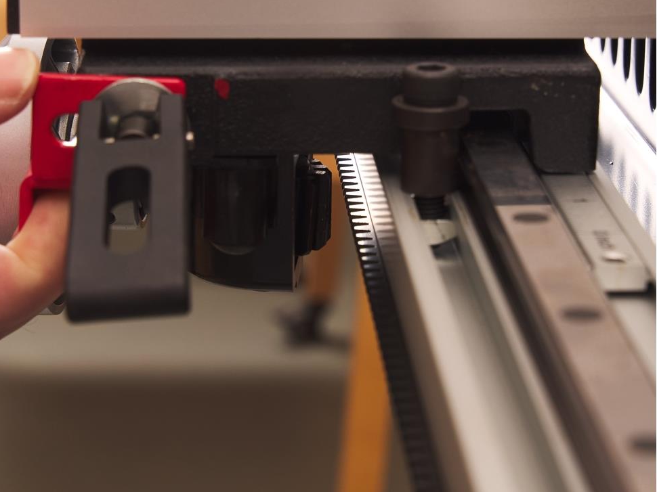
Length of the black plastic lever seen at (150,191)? about 42 mm
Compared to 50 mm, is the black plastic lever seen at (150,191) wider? no
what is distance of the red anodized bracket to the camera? about 385 mm
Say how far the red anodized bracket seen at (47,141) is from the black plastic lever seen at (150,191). about 45 mm
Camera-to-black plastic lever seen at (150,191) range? about 349 mm
